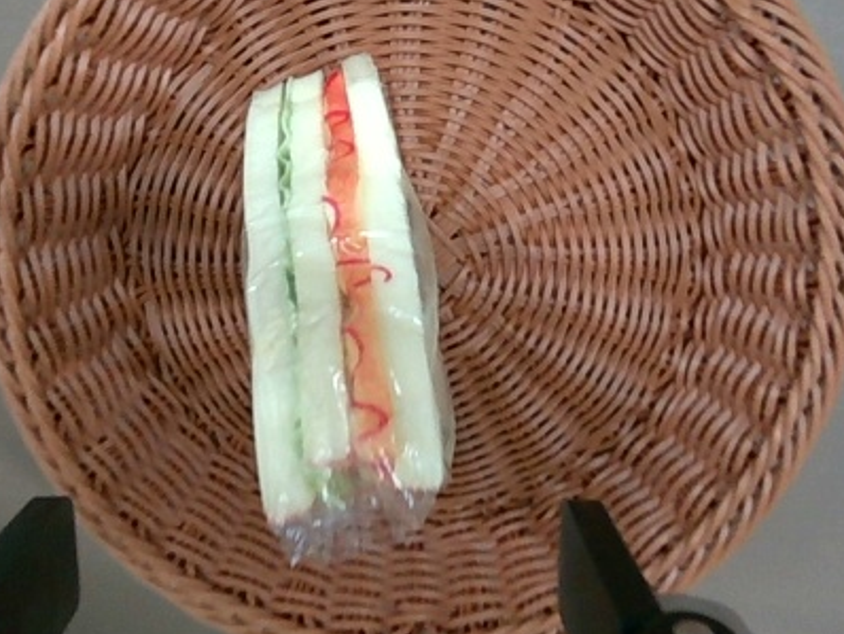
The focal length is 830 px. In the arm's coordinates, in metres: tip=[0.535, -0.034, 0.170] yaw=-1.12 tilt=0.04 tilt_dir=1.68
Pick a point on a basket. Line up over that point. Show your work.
Basket: pixel (656, 153)
Spot straight below the gripper: (342, 429)
Offset right in the image ≈ 0.108 m
Offset up in the image ≈ 0.063 m
Image right, in the arm's axes = (cos(yaw), sin(yaw)) = (cos(-1.12), sin(-1.12)) = (0.436, -0.900)
Image up, in the arm's axes = (-sin(yaw), cos(yaw)) = (0.900, 0.436)
Move = offset right × image right + offset up × image up = 0.108 × (0.436, -0.900) + 0.063 × (0.900, 0.436) = (0.104, -0.070) m
Target = tip + move = (0.535, -0.034) + (0.104, -0.070) = (0.639, -0.104) m
Length of the move = √(0.104² + (-0.070)²) = 0.125 m
Lined up to begin with (within 0.02 m)? 0.125 ≥ 0.02, so no
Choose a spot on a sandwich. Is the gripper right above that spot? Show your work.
Sandwich: pixel (342, 304)
Spot straight below the gripper: (342, 429)
Offset right in the image ≈ -0.001 m
Offset up in the image ≈ 0.027 m
Image right, in the arm's axes = (cos(yaw), sin(yaw)) = (cos(-1.12), sin(-1.12)) = (0.436, -0.900)
Image up, in the arm's axes = (-sin(yaw), cos(yaw)) = (0.900, 0.436)
Move = offset right × image right + offset up × image up = -0.001 × (0.436, -0.900) + 0.027 × (0.900, 0.436) = (0.024, 0.013) m
Target = tip + move = (0.535, -0.034) + (0.024, 0.013) = (0.559, -0.021) m
Length of the move = √(0.024² + 0.013²) = 0.027 m
Lined up (within 0.02 m)? 0.027 ≥ 0.02, so no
